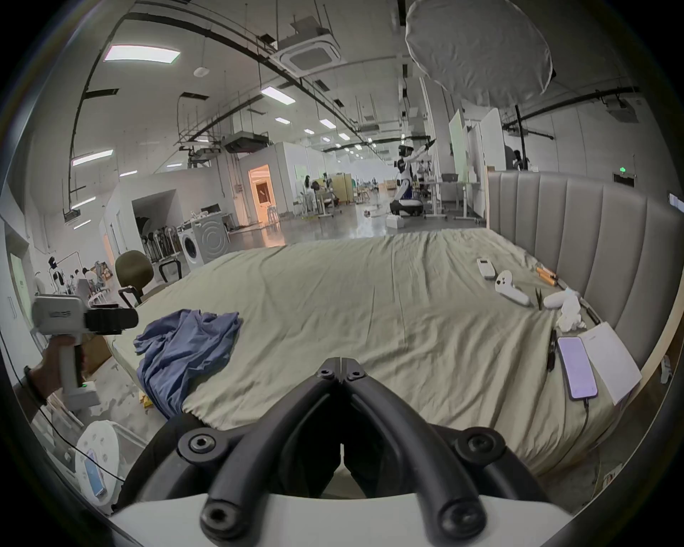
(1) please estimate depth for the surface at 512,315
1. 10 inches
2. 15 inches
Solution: 2
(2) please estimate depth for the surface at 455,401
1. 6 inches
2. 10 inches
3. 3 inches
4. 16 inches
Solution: 2
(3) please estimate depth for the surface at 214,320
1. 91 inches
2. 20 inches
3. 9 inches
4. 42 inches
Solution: 2
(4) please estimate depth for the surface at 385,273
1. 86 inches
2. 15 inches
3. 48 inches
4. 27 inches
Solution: 4
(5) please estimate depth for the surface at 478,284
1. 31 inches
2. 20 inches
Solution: 2
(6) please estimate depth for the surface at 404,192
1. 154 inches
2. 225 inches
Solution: 1
